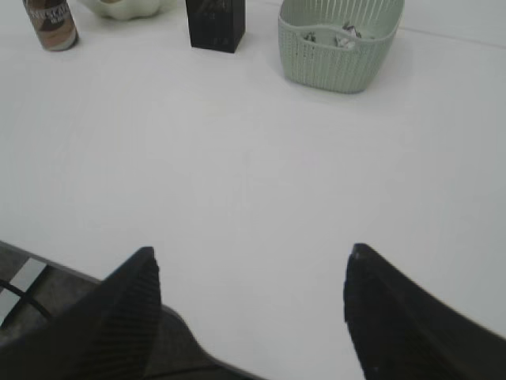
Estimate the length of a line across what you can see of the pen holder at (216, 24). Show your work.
Real size ≈ 9.2 cm
Edge pixels: (188, 26), (245, 26)
Apparent size = 245 - 188 = 57 px
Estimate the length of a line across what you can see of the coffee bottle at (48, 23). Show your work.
Real size ≈ 5.6 cm
Edge pixels: (34, 29), (71, 15)
Apparent size = √((71 - 34)² + (29 - 15)²) = 40 px
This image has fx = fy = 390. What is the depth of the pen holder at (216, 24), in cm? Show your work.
Distance = focal length · real size / apparent size = 390 · 9.2 / 57 = 62.9 cm
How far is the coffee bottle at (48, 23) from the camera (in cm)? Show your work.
Distance = focal length · real size / apparent size = 390 · 5.6 / 40 = 54.6 cm
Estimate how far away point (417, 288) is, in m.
0.091
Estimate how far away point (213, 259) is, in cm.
37.6
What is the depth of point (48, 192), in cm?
42.5
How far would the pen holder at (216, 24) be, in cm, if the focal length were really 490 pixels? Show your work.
Distance = focal length · real size / apparent size = 490 · 9.2 / 57 = 79.1 cm
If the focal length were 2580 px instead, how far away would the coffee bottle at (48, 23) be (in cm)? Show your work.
Distance = focal length · real size / apparent size = 2580 · 5.6 / 40 = 361.2 cm
